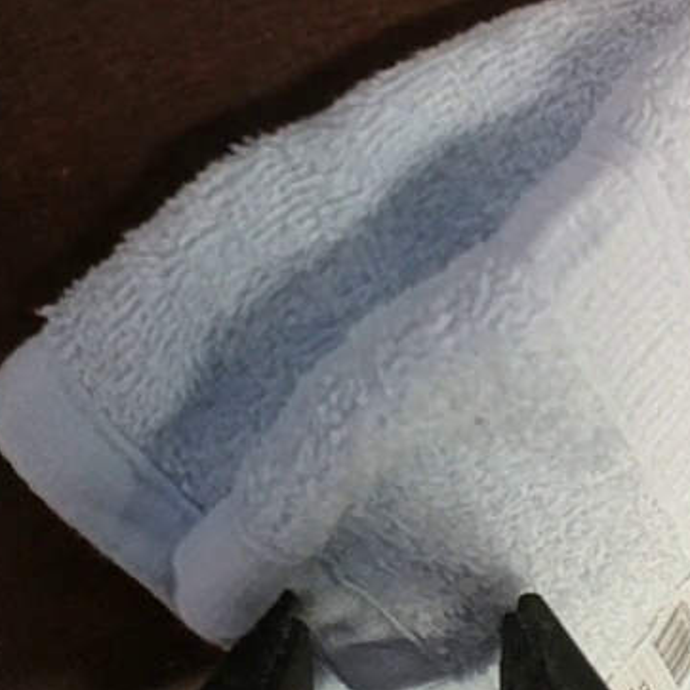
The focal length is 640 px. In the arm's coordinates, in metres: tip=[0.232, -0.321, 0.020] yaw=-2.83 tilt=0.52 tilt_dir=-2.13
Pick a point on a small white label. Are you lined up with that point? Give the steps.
Small white label: at (652, 683)
Spot straight below the gripper: (405, 623)
Error right in the image ≈ 0.058 m
Error up in the image ≈ -0.035 m
Image right, in the arm's axes = (cos(yaw), sin(yaw)) = (cos(-2.83), sin(-2.83)) = (-0.952, -0.307)
Image up, in the arm's axes = (-sin(yaw), cos(yaw)) = (0.307, -0.952)
Move = error right × image right + error up × image up = 0.058 × (-0.952, -0.307) + (-0.035) × (0.307, -0.952) = (-0.066, 0.016) m
Target = tip + move = (0.232, -0.321) + (-0.066, 0.016) = (0.166, -0.305) m
Length of the move = √((-0.066)² + 0.016²) = 0.068 m
Lined up (within 0.02 m)? 0.068 ≥ 0.02, so no
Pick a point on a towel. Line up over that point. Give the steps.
Towel: at (570, 319)
Spot straight below the gripper: (405, 623)
Error right in the image ≈ 0.020 m
Error up in the image ≈ 0.049 m
Image right, in the arm's axes = (cos(yaw), sin(yaw)) = (cos(-2.83), sin(-2.83)) = (-0.952, -0.307)
Image up, in the arm's axes = (-sin(yaw), cos(yaw)) = (0.307, -0.952)
Move = error right × image right + error up × image up = 0.020 × (-0.952, -0.307) + 0.049 × (0.307, -0.952) = (-0.004, -0.053) m
Target = tip + move = (0.232, -0.321) + (-0.004, -0.053) = (0.228, -0.374) m
Length of the move = √((-0.004)² + (-0.053)²) = 0.053 m
Already lined up (within 0.02 m)? 0.053 ≥ 0.02, so no
